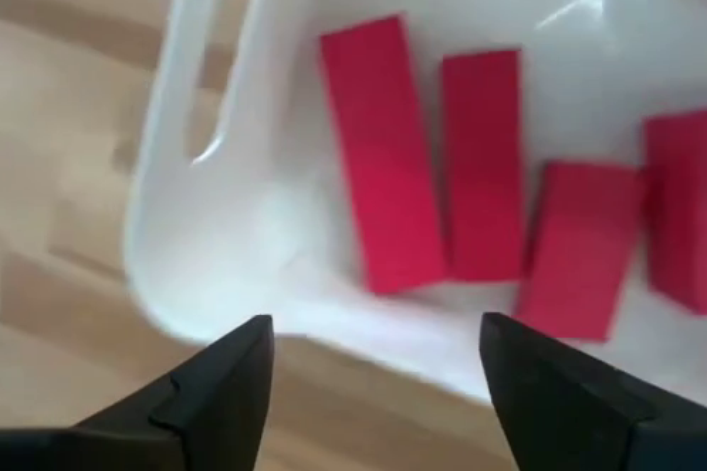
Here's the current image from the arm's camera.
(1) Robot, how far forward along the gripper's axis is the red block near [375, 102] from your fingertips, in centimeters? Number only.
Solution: 7
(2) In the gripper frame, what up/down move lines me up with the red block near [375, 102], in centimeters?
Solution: up: 5
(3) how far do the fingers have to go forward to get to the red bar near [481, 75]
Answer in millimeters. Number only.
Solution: 64
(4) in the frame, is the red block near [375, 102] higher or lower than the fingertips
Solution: higher
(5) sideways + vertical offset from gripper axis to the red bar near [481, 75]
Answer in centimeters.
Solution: right: 4, up: 6
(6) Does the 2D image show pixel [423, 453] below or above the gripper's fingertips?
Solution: below
